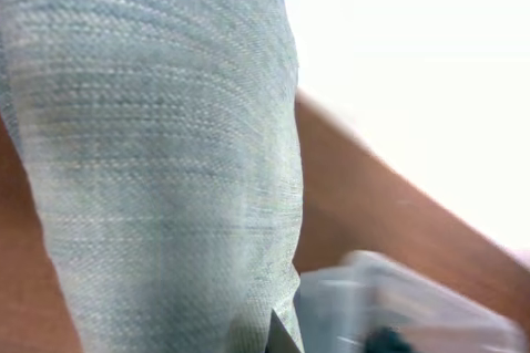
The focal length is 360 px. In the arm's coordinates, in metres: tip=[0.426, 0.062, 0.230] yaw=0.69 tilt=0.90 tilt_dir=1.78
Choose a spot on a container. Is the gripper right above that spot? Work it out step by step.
Container: at (479, 334)
Going straight down, the gripper lands at: (60, 314)
Error right in the image ~ 0.431 m
Error up in the image ~ -0.018 m
Image right, in the arm's axes = (cos(yaw), sin(yaw)) = (cos(0.69), sin(0.69)) = (0.771, 0.637)
Image up, in the arm's axes = (-sin(yaw), cos(yaw)) = (-0.637, 0.771)
Move = error right * image right + error up * image up = 0.431 * (0.771, 0.637) + (-0.018) * (-0.637, 0.771) = (0.344, 0.261) m
Target = tip + move = (0.426, 0.062) + (0.344, 0.261) = (0.770, 0.323) m
Length of the move = sqrt(0.344**2 + 0.261**2) = 0.432 m
Lined up (within 0.02 m)? 0.432 >= 0.02, so no
